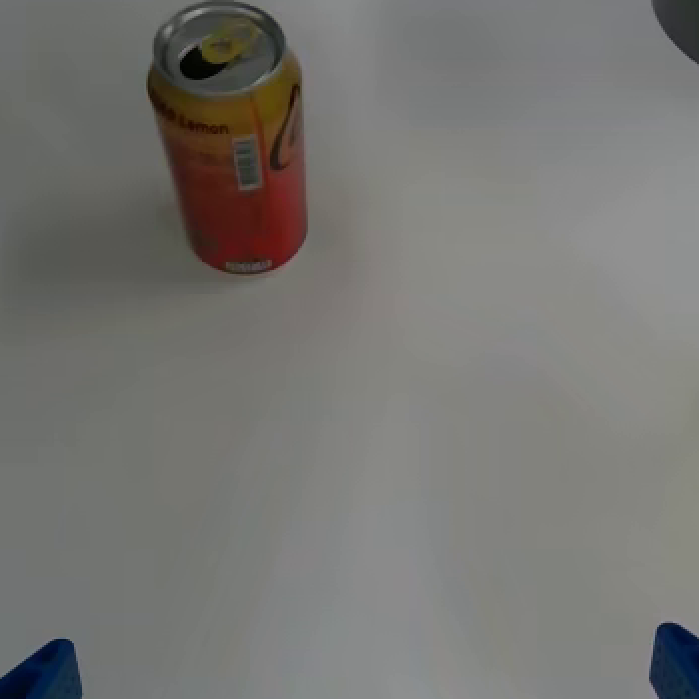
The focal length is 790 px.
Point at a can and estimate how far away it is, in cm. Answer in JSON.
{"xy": [226, 98], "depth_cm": 31.2}
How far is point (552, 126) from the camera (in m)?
0.482
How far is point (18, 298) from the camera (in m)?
0.406
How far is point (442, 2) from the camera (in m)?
0.523
